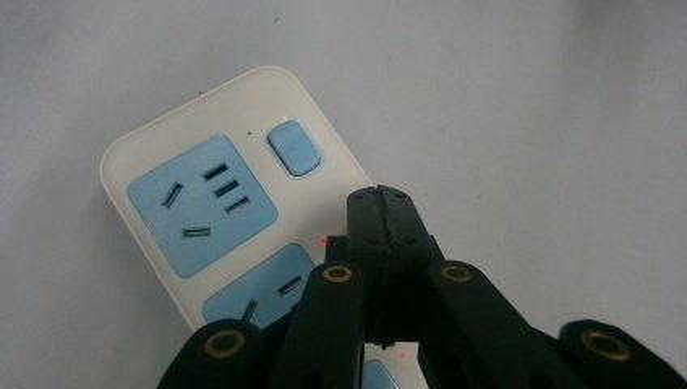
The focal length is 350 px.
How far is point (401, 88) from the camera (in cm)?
16.0
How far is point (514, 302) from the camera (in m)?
0.15
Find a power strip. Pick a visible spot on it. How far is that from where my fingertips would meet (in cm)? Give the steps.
Where the fingertips would meet: pixel (373, 218), depth ≈ 11.4 cm
Power strip: pixel (232, 177), depth ≈ 11.1 cm
Ahead = object depth - fingertip depth = 11.1 - 11.4 = -0.3 cm
Right of the fingertips ≈ -4.5 cm
Down from the fingertips ≈ -1.3 cm
Straight-line distance = √(ahead² + right² + down²) = √((-0.3)² + (-4.5)² + (-1.3)²) = 4.7 cm
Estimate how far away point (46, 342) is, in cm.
12.0
